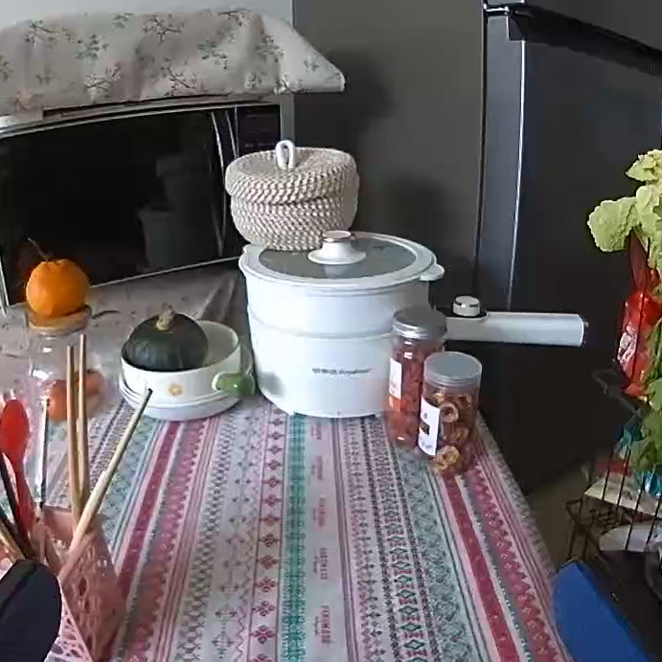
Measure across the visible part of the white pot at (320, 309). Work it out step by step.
Real size ≈ 22.1 cm
Edges: (336, 231), (362, 415)
Apparent size = sqrt((362 - 336)^2 + (415 - 231)^2) = 186 px
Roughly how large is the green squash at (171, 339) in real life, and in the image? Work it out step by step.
Real size ≈ 10.1 cm
Edges: (126, 339), (207, 339)
Apparent size = 207 - 126 = 81 px
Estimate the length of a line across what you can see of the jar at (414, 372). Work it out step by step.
Real size ≈ 16.1 cm
Edges: (408, 449), (421, 306)
Apparent size = sqrt((421 - 408)^2 + (449 - 306)^2) = 144 px
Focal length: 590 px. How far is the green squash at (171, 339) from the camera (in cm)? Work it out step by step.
Depth = focal length * real size / apparent size = 590 * 10.1 / 81 = 73.6 cm
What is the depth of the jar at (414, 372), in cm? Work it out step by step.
Depth = focal length * real size / apparent size = 590 * 16.1 / 144 = 66.0 cm
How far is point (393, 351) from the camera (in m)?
0.634
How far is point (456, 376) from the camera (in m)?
0.564
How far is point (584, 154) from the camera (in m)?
0.760
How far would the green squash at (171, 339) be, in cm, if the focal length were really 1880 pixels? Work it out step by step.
Depth = focal length * real size / apparent size = 1880 * 10.1 / 81 = 234.4 cm
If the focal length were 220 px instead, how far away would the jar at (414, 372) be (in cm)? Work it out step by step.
Depth = focal length * real size / apparent size = 220 * 16.1 / 144 = 24.6 cm
